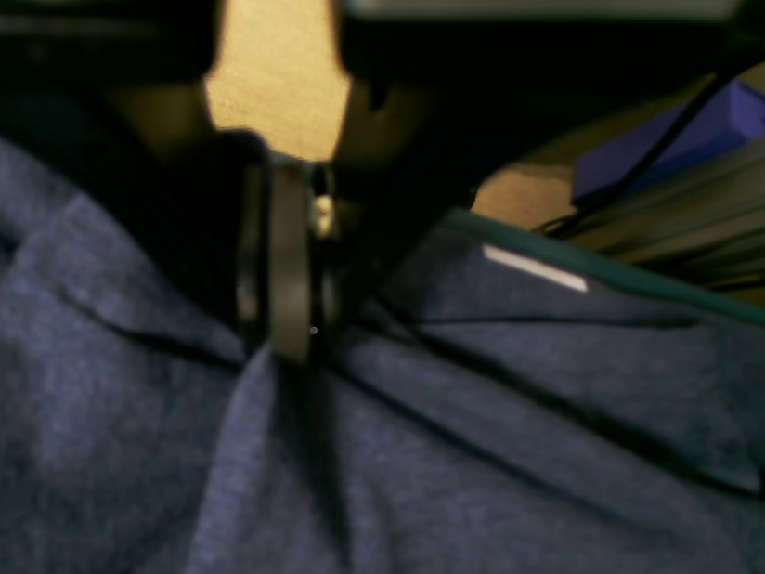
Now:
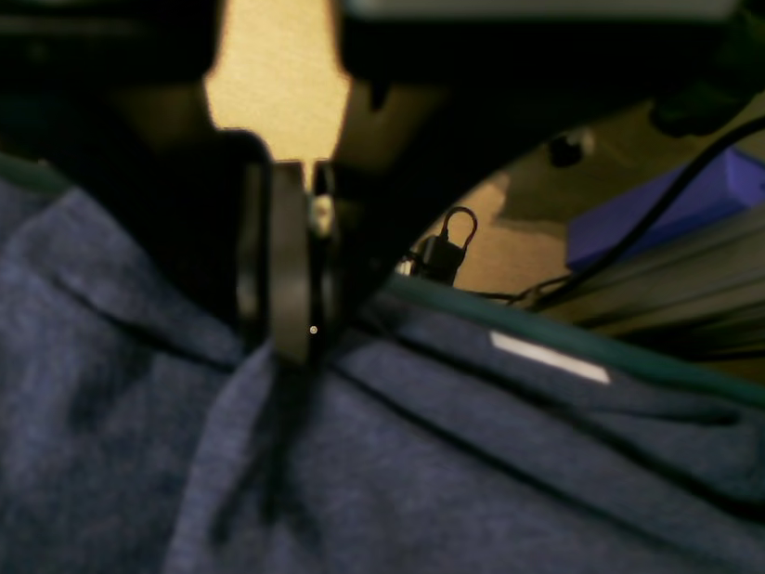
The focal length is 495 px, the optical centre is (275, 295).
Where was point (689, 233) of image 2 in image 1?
[691, 167]
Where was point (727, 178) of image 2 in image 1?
[730, 112]
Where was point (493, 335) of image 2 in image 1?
[487, 243]
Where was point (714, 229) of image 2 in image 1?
[715, 163]
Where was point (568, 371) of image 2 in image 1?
[552, 275]
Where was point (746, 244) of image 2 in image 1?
[745, 176]
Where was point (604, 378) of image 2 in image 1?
[585, 281]
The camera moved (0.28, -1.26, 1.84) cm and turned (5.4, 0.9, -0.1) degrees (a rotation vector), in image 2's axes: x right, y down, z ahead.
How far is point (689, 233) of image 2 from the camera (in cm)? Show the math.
In image 1: (691, 167)
Lens distortion: too large to triangulate
Depth ≈ 33.3 cm
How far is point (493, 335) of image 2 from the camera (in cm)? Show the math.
In image 1: (487, 243)
Lens distortion: small
Without the rotation = (487, 243) rotated by (-5.4, -0.9, 0.1) degrees = (477, 290)
Parallax in y = 290 - 335 = -45 px
Pixels from centre = 290 - 295 = -5 px
Depth = (focal length · move down - pixels from centre · move ahead) / parallax = (495 · (-1.26) - (-5) · 1.84) / (-45) = (-623.7 - (-9.2)) / (-45) = -614.5 / (-45) = 13.7 cm
